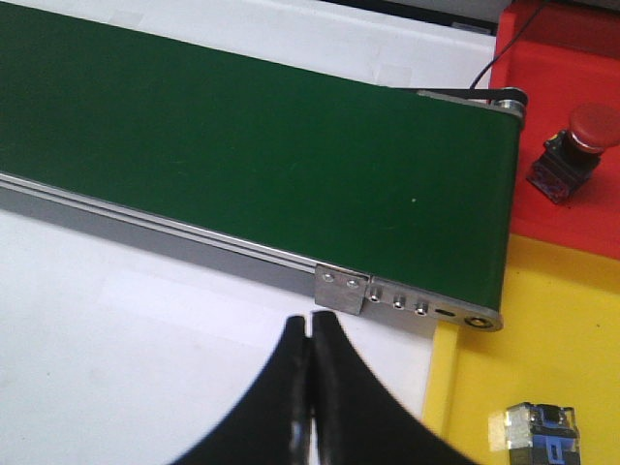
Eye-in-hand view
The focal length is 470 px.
If the image is split into two equal columns numbered 0 and 1 from the right, which holds the yellow tray at [554, 354], column 0 or column 1? Answer: Column 0
Suppose a toy car drives from the red tray at [565, 60] straight to the photo's right side. Does it have to cross the middle of the photo? Answer: No
Which vertical rule-of-thirds line is the red tray at [565, 60] farther from: right or left? Answer: Left
